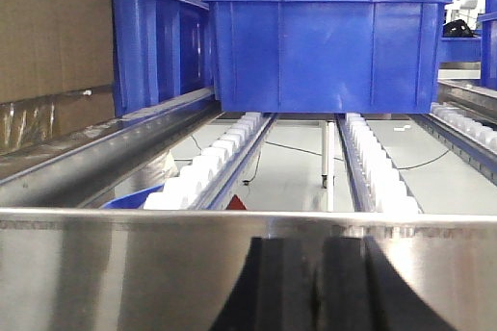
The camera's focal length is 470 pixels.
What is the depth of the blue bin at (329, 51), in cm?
67.7
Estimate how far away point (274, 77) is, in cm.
69.5
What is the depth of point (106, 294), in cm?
22.0
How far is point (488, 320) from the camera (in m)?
0.220
